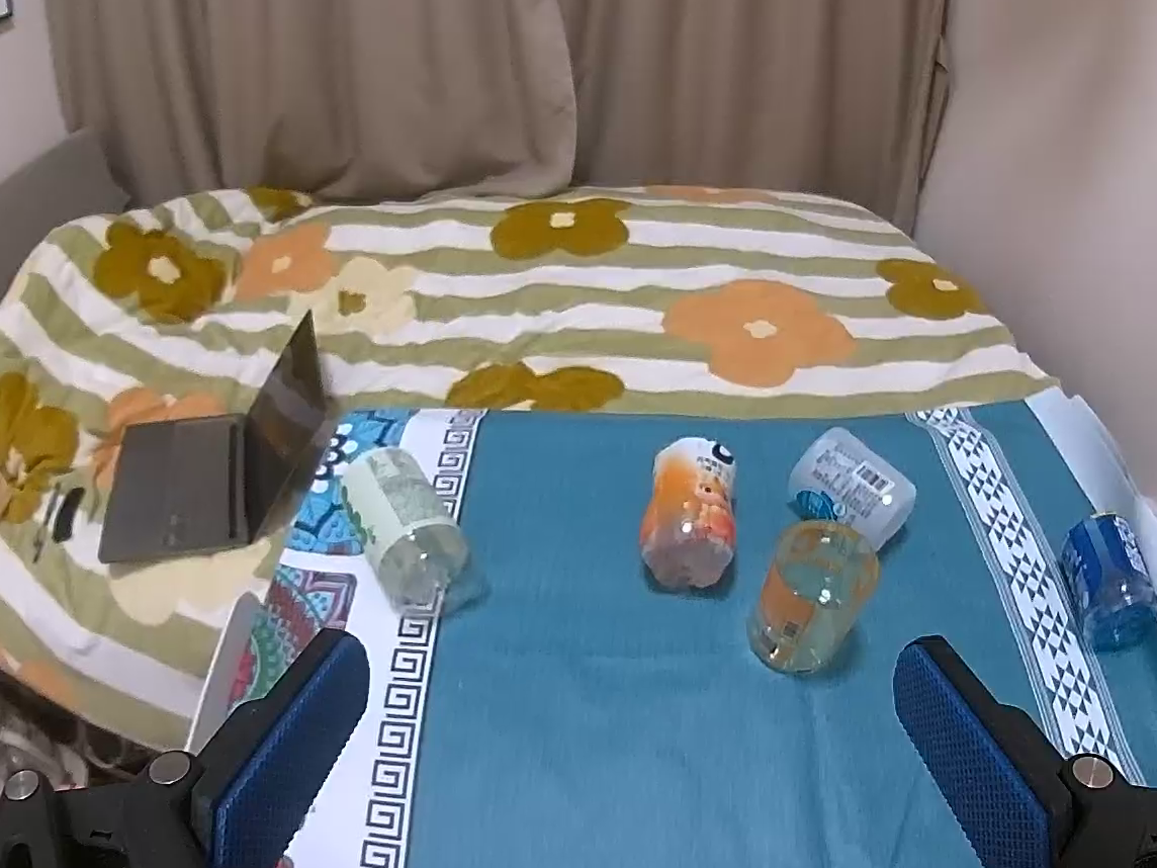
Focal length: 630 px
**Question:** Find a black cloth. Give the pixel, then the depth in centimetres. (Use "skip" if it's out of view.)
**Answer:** skip

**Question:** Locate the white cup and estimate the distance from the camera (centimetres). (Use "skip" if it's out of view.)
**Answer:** (x=853, y=487), 40 cm

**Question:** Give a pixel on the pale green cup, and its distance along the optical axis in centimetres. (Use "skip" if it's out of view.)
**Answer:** (x=408, y=527), 35 cm

